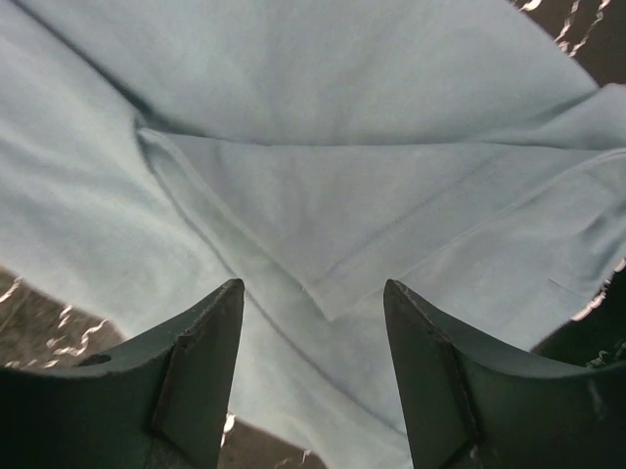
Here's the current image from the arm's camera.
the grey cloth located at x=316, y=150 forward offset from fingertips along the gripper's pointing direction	7.1 cm
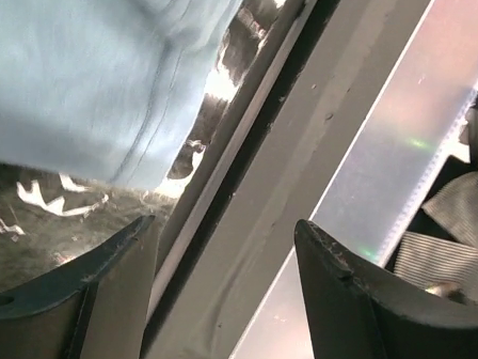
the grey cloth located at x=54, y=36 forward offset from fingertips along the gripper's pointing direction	3.3 cm
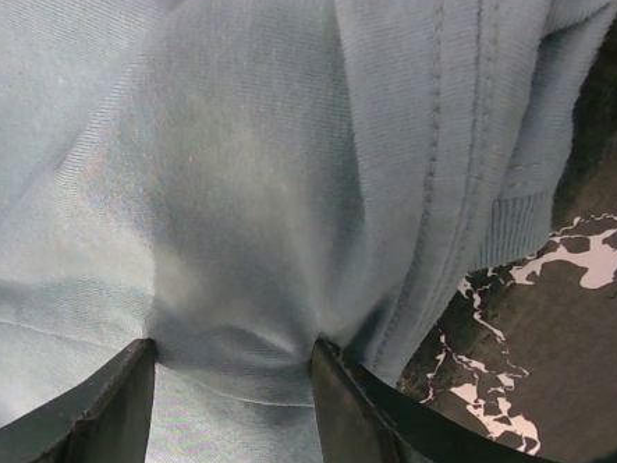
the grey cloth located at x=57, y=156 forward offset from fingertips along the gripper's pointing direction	3.3 cm
